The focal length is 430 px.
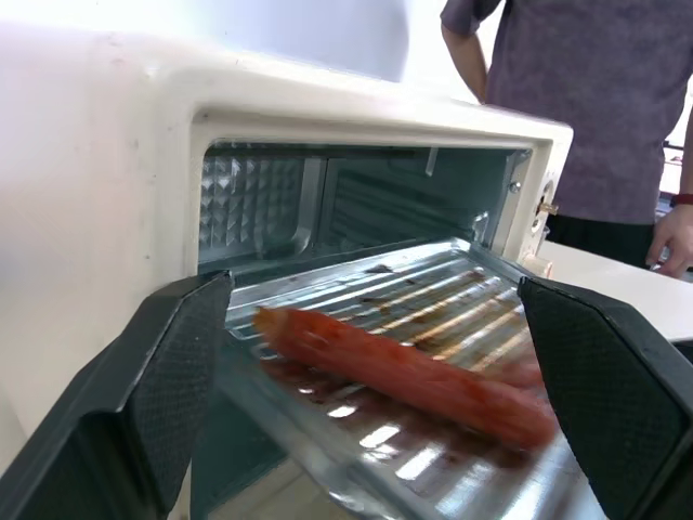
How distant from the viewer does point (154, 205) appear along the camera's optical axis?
10.3 centimetres

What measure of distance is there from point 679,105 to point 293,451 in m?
1.019

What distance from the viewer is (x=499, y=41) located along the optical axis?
2.799ft

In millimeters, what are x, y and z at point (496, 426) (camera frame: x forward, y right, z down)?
(138, 49, 54)

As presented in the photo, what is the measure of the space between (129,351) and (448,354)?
15.3 cm

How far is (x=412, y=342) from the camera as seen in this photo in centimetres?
19.6

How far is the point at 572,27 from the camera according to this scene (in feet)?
2.605

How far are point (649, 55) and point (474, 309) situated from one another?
84.0 centimetres

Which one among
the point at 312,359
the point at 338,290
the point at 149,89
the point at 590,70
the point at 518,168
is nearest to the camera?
the point at 149,89

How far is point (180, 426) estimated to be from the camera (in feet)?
0.231

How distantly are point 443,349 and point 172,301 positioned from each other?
14.4 centimetres

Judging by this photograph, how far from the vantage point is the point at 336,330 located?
165mm

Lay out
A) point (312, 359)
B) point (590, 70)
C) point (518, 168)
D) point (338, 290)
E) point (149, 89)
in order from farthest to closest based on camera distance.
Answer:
1. point (590, 70)
2. point (518, 168)
3. point (338, 290)
4. point (312, 359)
5. point (149, 89)

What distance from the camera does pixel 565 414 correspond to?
81 mm

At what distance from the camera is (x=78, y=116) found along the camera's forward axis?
10.4 cm

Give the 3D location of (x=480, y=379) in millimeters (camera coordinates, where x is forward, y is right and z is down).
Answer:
(148, 47, 41)

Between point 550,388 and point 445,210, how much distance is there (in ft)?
0.914

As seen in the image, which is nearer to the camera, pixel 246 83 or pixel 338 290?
pixel 246 83

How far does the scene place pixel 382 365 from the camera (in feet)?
0.508

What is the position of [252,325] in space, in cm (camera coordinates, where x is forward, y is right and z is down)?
(17.5, -3.8, 2.6)

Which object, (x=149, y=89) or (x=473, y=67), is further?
(x=473, y=67)

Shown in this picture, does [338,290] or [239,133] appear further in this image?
[338,290]

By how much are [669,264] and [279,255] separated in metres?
0.802
